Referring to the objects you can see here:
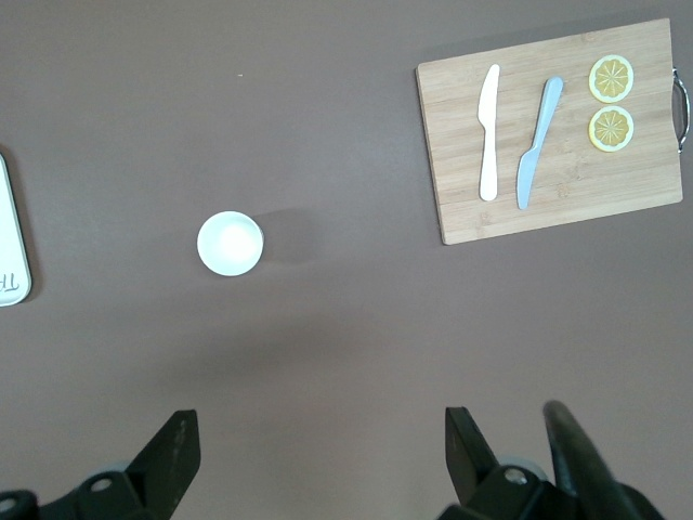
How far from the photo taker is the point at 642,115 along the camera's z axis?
1.811ft

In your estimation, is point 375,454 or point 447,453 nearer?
point 447,453

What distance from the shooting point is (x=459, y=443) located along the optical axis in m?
0.128

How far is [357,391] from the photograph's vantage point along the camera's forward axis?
23.62 inches

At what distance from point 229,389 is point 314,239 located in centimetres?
24.7

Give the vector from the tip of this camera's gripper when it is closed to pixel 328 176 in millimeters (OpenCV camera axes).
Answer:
(-17, -175, 399)

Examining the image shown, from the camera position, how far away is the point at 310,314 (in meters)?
0.586

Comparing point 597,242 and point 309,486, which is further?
point 309,486

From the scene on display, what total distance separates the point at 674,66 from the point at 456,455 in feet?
2.165

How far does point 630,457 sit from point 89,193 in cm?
86.4

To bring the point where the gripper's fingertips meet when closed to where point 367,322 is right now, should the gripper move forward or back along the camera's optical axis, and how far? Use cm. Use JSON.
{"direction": "forward", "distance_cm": 42.4}

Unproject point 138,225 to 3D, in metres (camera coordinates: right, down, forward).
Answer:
(-0.287, -0.049, 0.568)

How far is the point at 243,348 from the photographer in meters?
0.589

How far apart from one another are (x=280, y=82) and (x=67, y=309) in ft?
1.405

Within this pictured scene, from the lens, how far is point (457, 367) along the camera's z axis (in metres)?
0.598

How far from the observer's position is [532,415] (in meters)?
0.609

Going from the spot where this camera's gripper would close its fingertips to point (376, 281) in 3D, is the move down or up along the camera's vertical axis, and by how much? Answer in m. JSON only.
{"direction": "up", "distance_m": 0.033}

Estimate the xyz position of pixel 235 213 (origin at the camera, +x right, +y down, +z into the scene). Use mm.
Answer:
(-139, -58, 513)

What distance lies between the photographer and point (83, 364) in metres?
0.588

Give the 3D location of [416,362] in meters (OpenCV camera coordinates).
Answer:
(0.096, 0.143, 0.596)

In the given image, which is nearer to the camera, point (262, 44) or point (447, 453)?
point (447, 453)

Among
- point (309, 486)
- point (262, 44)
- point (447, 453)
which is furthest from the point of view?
point (309, 486)

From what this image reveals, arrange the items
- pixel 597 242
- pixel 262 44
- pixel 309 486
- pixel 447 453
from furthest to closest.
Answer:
1. pixel 309 486
2. pixel 597 242
3. pixel 262 44
4. pixel 447 453

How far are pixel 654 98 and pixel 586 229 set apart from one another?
0.190 m

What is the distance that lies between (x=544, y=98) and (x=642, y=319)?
0.343 m

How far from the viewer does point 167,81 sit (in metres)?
0.544

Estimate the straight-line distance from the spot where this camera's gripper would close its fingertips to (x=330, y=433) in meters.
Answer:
0.483
